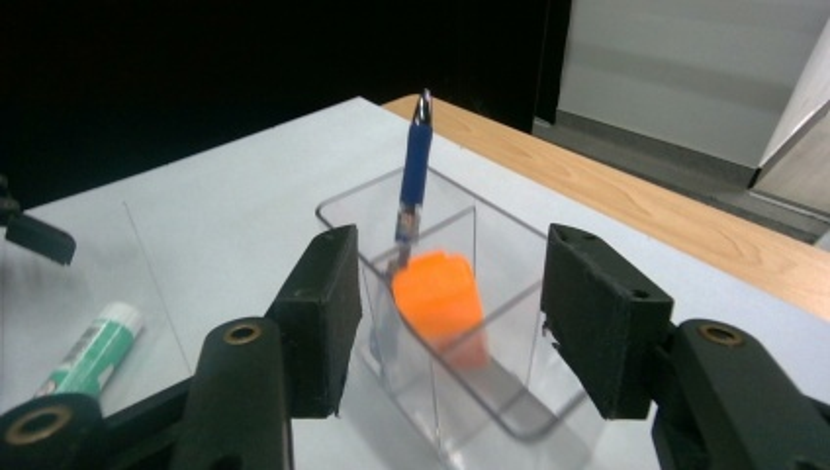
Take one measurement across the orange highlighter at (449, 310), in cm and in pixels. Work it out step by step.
True size ≈ 2.4 cm
Edges: (408, 321), (480, 303)
Size in pixels = √((480 − 408)² + (321 − 303)²) = 74 px
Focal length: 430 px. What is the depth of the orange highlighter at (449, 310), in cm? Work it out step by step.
Depth = focal length × true size / size in pixels = 430 × 2.4 / 74 = 13.9 cm
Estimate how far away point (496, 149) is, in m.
0.470
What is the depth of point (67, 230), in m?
0.372
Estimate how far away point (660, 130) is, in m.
1.578
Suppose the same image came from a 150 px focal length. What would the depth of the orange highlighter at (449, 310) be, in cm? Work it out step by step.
Depth = focal length × true size / size in pixels = 150 × 2.4 / 74 = 4.9 cm
